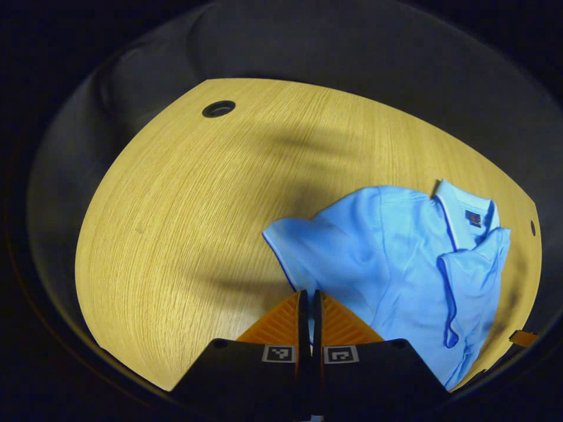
Question: What distance separates pixel (305,303) from the camera? [millimeters] Number only.
Answer: 120

Question: Say the depth of pixel (395,315). [millimeters] Number only.
Answer: 134

Question: What's the camera depth reading for pixel (240,275)? [millimeters] Number only.
Answer: 165

